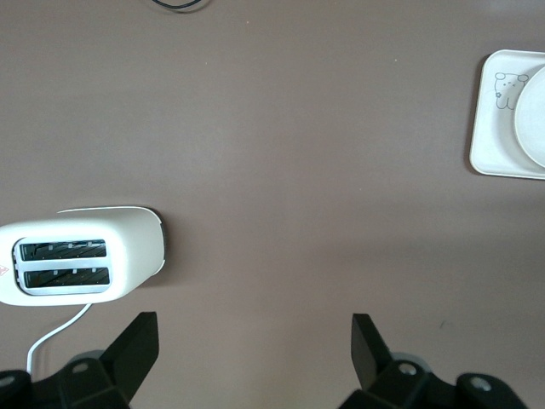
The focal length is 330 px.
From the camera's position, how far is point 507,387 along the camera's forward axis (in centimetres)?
9.4

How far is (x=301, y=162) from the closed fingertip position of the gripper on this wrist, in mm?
485

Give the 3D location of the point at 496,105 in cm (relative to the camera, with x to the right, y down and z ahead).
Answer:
(40.5, -18.9, 60.0)

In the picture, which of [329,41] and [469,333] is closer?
[329,41]

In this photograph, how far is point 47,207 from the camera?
63.8cm

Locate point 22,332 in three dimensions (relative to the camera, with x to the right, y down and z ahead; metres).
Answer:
(-0.509, 0.251, 0.659)

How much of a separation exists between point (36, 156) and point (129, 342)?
666 mm

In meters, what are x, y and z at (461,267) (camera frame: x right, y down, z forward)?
(0.362, 0.116, 0.634)

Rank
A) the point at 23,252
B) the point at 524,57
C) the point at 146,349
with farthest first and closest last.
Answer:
the point at 524,57 → the point at 23,252 → the point at 146,349

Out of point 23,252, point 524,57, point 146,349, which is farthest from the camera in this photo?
point 524,57

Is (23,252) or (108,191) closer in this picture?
(23,252)

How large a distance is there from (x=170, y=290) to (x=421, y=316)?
19.55 inches

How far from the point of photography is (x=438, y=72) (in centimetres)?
60.3

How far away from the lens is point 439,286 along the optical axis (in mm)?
638

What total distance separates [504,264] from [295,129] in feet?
1.573

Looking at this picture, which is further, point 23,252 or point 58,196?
point 58,196

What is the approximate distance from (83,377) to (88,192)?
24.34 inches

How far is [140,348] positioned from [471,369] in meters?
0.735

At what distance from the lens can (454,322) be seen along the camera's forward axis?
0.644 meters

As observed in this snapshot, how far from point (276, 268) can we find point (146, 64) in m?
0.455

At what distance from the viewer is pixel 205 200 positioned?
2.070 feet

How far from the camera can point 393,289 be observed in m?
0.640

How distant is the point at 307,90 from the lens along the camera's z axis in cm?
61.0

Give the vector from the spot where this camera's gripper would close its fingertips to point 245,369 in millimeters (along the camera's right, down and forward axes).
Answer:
(-49, 261, 495)

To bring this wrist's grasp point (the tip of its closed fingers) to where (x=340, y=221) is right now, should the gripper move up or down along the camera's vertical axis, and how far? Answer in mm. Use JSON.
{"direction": "up", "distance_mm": 38}

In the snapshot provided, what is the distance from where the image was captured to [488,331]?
64.5 cm

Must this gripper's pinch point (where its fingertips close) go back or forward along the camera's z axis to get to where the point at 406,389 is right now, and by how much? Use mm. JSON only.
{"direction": "back", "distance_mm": 70}
